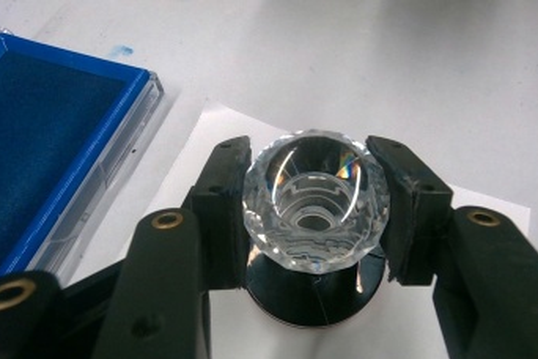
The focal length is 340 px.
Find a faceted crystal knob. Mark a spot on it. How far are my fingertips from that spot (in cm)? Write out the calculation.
Where the fingertips would meet: pixel (306, 174), depth ≈ 10.8 cm
Faceted crystal knob: pixel (315, 194), depth ≈ 9.0 cm
Ahead = object depth - fingertip depth = 9.0 - 10.8 = -1.8 cm
Right of the fingertips ≈ 0.2 cm
Down from the fingertips ≈ 0.6 cm
Straight-line distance = √(ahead² + right² + down²) = √((-1.8)² + 0.2² + 0.6²) = 1.9 cm
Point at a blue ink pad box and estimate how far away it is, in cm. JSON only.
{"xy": [58, 106], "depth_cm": 15.0}
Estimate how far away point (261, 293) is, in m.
0.113
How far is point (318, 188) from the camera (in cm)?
9.0
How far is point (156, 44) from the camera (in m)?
0.185
